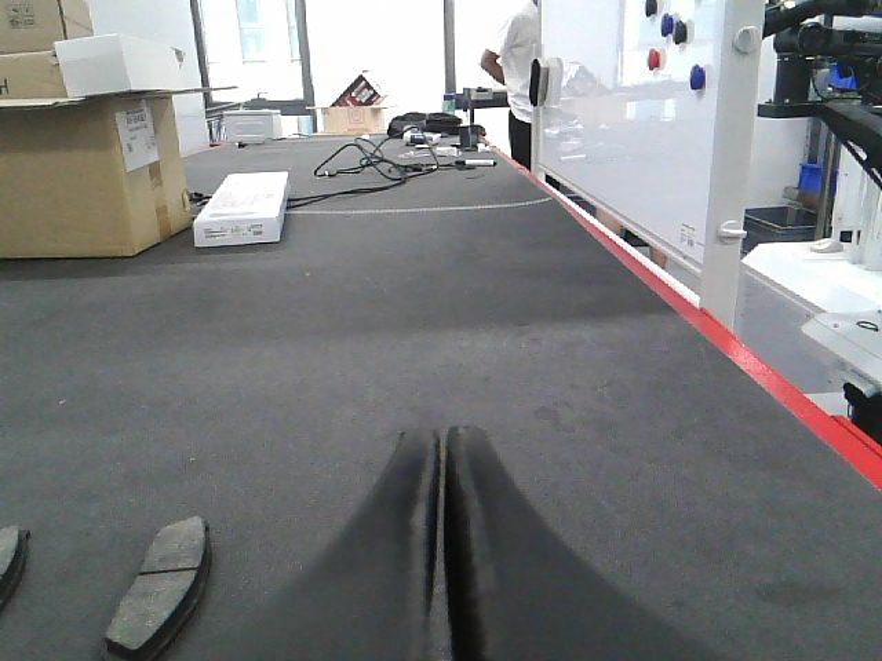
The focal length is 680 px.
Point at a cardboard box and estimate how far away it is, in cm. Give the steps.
Position in the image: (93, 185)
Endpoints: (88, 99), (96, 254)
Apparent span = √((96 − 88)² + (254 − 99)²) = 155 px
Physical span ≈ 24.0 cm
Depth = focal length × physical span / apparent span = 680 × 24.0 / 155 = 105.3 cm
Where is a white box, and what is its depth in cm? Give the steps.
Position in the image: (245, 210)
Endpoints: (202, 211), (286, 207)
Apparent span = √((286 − 202)² + (211 − 207)²) = 84 px
Physical span ≈ 14.6 cm
Depth = focal length × physical span / apparent span = 680 × 14.6 / 84 = 118.2 cm
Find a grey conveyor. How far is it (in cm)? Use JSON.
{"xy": [234, 386], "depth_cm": 62.9}
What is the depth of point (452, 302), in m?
0.841
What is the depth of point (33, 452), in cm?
52.8
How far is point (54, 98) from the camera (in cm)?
100.3
